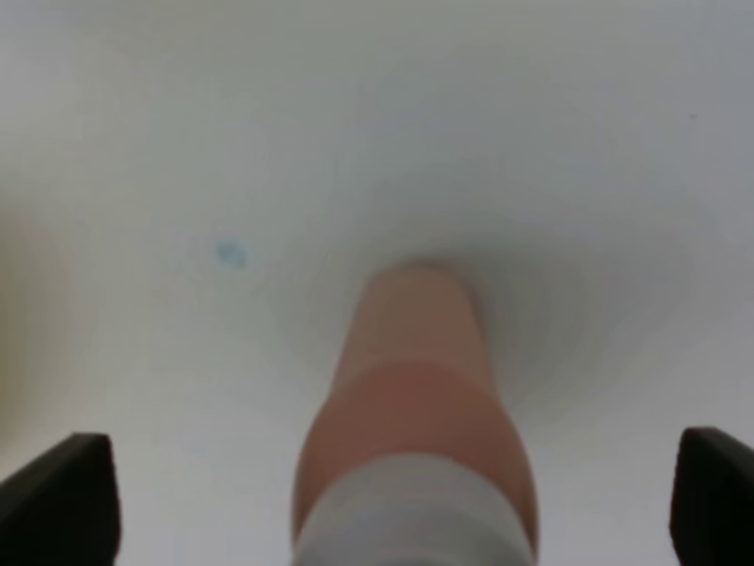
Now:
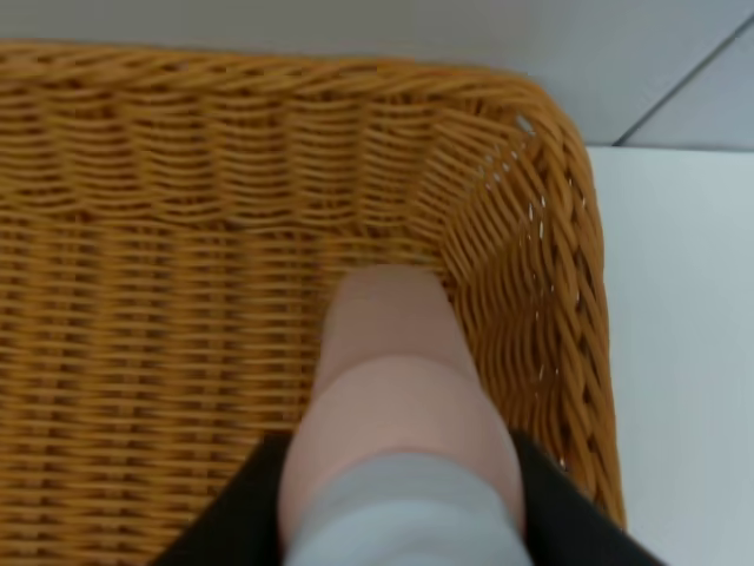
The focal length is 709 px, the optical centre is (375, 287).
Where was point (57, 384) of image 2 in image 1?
out of view
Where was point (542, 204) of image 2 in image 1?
out of view
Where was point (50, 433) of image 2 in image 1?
out of view
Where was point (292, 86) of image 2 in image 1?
out of view
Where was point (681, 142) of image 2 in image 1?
out of view
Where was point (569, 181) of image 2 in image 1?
out of view
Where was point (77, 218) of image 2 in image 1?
out of view
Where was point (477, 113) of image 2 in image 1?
out of view
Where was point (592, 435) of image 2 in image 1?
out of view
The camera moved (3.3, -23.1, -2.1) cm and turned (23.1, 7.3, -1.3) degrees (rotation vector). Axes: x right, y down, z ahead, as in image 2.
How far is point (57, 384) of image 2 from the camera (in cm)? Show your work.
In image 1: out of view, so can't triangulate
Depth ~ 22.8 cm
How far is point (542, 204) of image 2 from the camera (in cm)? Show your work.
In image 1: out of view, so can't triangulate
Depth ~ 20.9 cm
